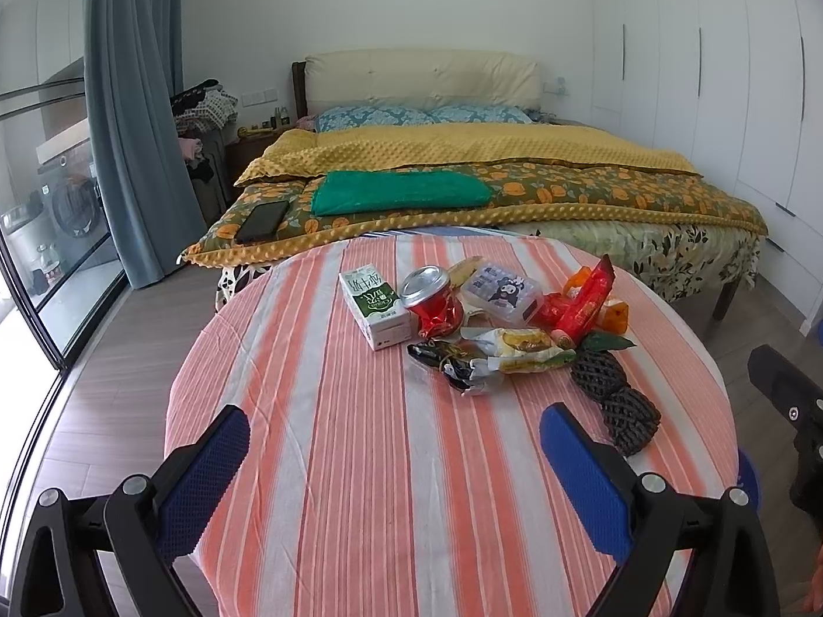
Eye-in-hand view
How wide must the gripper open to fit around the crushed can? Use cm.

4.9

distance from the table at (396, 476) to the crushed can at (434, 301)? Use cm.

17.4

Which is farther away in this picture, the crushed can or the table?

crushed can

